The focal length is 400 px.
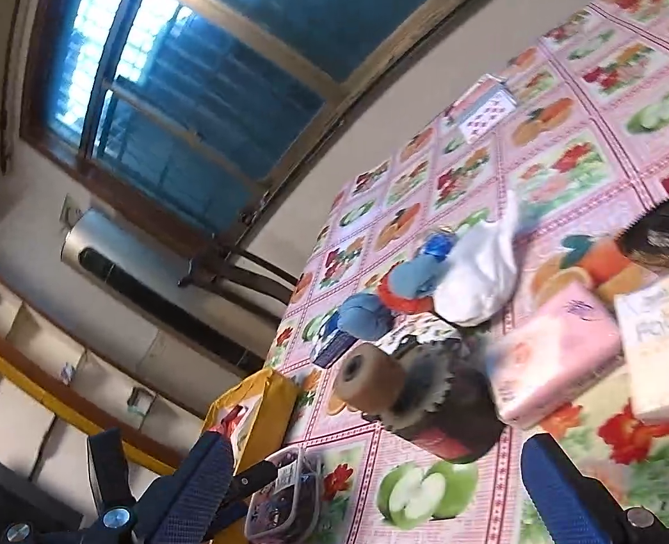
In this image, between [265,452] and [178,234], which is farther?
[178,234]

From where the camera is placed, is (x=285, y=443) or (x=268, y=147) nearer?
(x=285, y=443)

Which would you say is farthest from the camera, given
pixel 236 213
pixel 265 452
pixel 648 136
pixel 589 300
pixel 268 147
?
pixel 236 213

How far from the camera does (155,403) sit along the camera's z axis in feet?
6.627

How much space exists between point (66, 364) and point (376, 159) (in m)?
1.933

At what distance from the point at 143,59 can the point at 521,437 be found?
7.239ft

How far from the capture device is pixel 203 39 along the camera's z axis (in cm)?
154.8

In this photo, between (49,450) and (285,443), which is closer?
(285,443)

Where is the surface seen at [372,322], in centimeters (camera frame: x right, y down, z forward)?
(3.6, 4.8, 37.4)

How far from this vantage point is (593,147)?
0.274 m

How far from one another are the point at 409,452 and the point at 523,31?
1321mm

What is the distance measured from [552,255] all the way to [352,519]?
24.3 cm

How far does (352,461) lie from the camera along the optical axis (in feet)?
0.973

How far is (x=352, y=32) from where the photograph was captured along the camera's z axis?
134.8cm

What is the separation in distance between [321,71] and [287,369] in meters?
1.337

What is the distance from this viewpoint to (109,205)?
83.74 inches

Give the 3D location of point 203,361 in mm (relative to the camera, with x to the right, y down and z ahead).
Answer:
(-834, 543, 2352)

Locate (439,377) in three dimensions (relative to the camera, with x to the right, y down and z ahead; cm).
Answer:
(5.4, 5.4, 19.3)

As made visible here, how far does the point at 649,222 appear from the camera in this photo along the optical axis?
0.157m

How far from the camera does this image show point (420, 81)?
4.166 feet

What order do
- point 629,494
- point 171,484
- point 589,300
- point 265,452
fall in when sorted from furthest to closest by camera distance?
point 265,452 > point 589,300 > point 629,494 > point 171,484

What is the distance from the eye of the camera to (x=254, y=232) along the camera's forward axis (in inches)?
80.02

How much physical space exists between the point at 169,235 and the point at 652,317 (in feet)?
7.913
